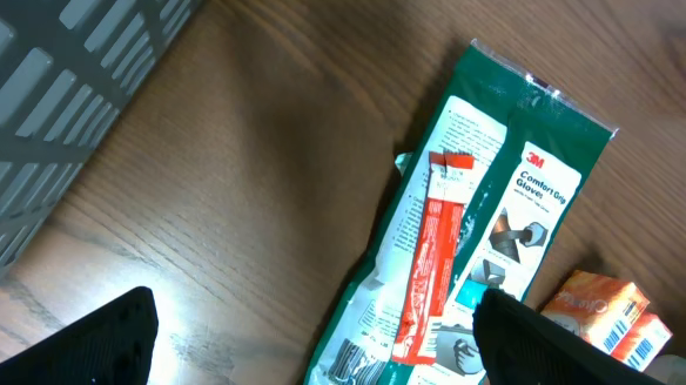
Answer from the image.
**If you slide a card upward over the picture from the bottom, which of the package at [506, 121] or the packet at [640, 345] disappears later?**
the package

**After a vertical cut through the gripper's center, which piece, right or left, should I keep to get rid of the package?**
left

**After rotating the image 360 degrees, is the packet at [640, 345] on the right or left of the package?**
right

**If you swept your gaze across the photo from one side edge to the other, which edge, right or left, should you start from to reach the packet at [640, 345] as late as possible?**
left

**Rejecting the object shown higher in the frame, which of the package or the packet at [640, 345] would be chosen?**
the packet

